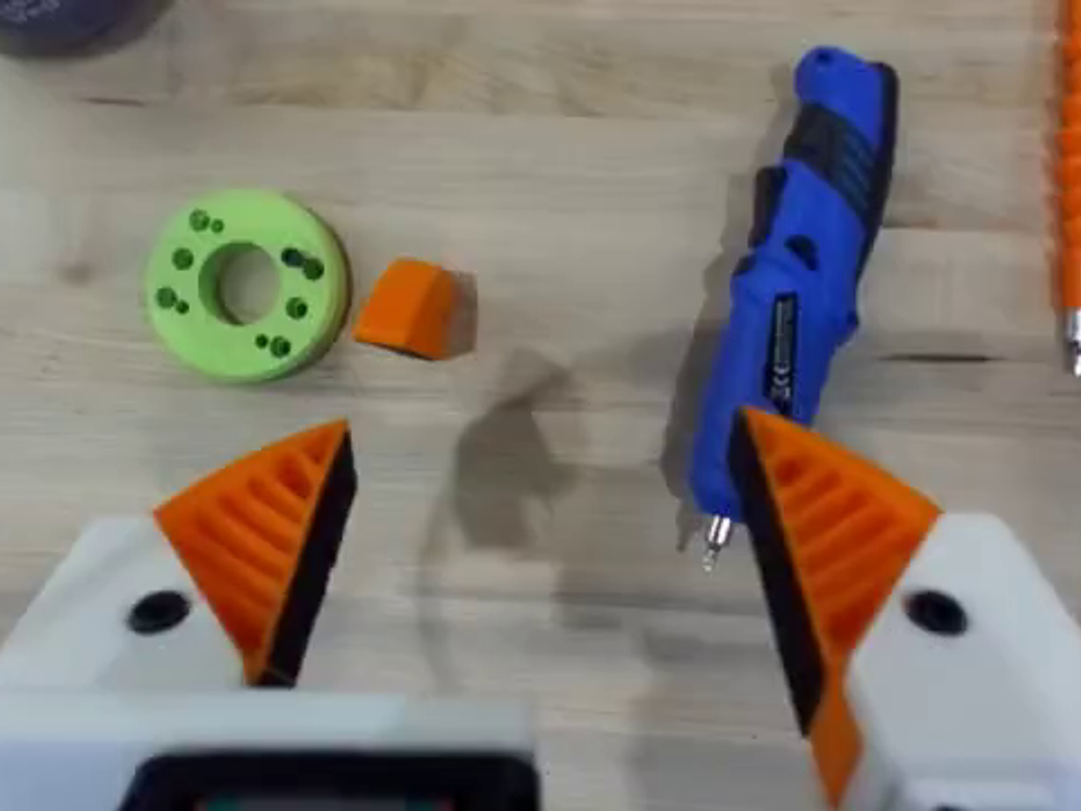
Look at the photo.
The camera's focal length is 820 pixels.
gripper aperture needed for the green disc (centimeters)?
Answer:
9.2 cm
